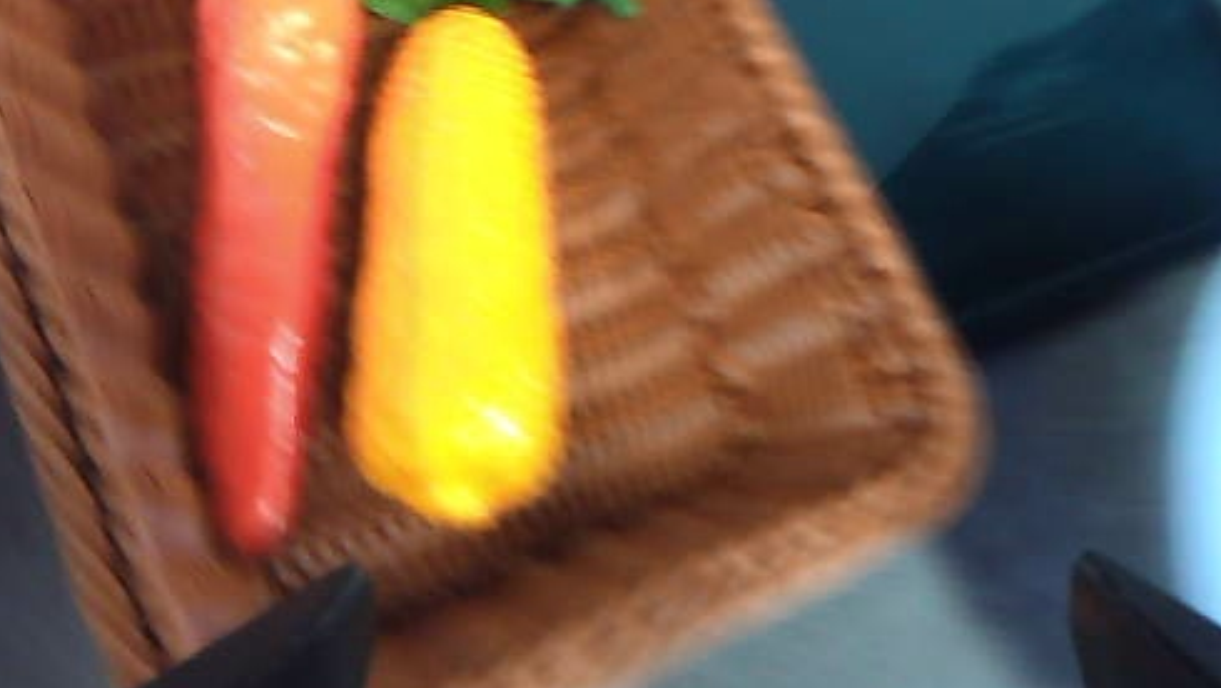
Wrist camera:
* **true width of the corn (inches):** 1.8
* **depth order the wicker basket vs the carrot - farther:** wicker basket
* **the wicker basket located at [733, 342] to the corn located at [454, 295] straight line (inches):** 3.6
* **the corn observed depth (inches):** 10.1
